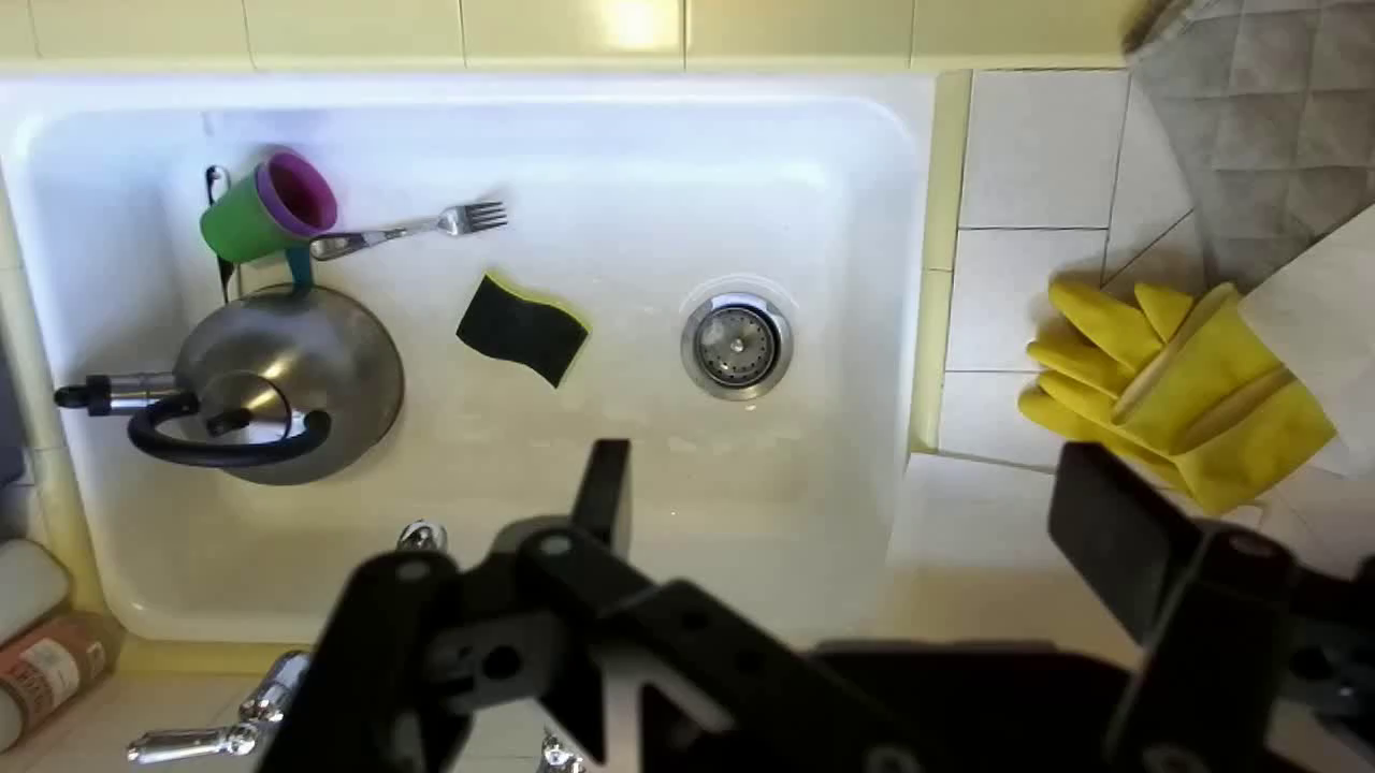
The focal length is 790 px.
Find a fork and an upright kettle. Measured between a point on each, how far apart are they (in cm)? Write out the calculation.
Fork: pixel (458, 220), depth ≈ 76.1 cm
Upright kettle: pixel (332, 366), depth ≈ 71.8 cm
Difference across the image ≈ 17.5 cm
Depth difference = 76.1 − 71.8 = 4.3 cm
Straight-line distance = √(difference across the image² + depth difference²) = √(17.5² + 4.3²) = 18.0 cm
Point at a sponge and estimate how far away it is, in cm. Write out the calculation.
Location: (523, 326)
Edge pixels: (468, 305), (575, 356)
Size in the image = √((575 − 468)² + (356 − 305)²) = 119 px
Actual size ≈ 11.8 cm
Distance from the camera = focal length × actual size ÷ size in the image = 790 × 11.8 ÷ 119 = 78.3 cm
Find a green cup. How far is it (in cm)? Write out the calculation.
Location: (237, 223)
Edge pixels: (217, 255), (322, 176)
Size in the image = √((322 − 217)² + (255 − 176)²) = 131 px
Actual size ≈ 12.0 cm
Distance from the camera = focal length × actual size ÷ size in the image = 790 × 12.0 ÷ 131 = 72.4 cm
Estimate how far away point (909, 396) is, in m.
0.627
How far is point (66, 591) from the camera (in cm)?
69.8
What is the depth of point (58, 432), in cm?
67.2
